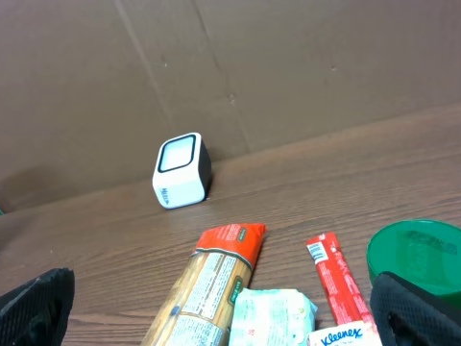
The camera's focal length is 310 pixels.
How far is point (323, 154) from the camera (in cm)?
53.1
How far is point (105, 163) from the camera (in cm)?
76.7
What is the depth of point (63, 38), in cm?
62.3
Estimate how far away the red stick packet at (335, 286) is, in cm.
29.1
